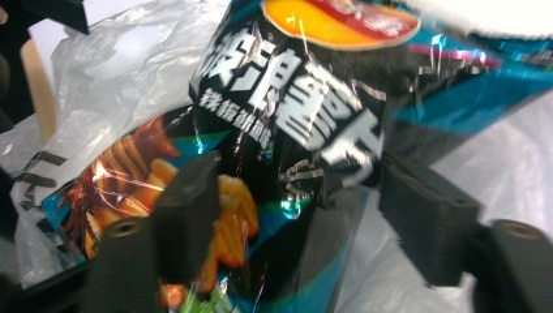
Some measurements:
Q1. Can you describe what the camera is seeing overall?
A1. A shiny, colourful food package with large white Chinese characters lies on crumpled clear plastic. Dark gripper fingers reach in from the bottom of the view, and the picture is a little blurry.

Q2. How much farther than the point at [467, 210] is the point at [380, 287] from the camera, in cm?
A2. It's 7.1 cm farther away.

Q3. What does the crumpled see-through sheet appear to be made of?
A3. Thin clear plastic

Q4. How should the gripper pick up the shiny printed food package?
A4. Grip it gently but firmly, since the wrapper is flexible and could slip or tear.

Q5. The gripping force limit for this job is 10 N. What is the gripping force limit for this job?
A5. The gripping force limit is 10 N.

